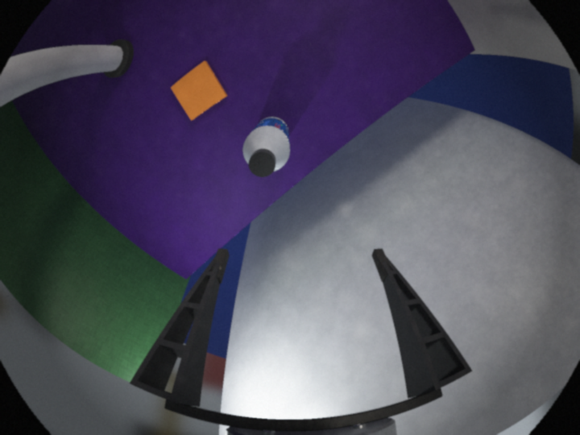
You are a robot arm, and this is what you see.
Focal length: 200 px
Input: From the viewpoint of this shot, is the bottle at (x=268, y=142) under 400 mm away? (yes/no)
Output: yes
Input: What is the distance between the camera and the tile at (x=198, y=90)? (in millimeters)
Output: approx. 292 mm
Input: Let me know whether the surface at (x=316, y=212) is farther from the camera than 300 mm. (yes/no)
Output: yes
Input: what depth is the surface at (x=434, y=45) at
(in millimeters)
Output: approx. 227 mm
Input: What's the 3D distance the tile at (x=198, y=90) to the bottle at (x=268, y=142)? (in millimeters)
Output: approx. 213 mm
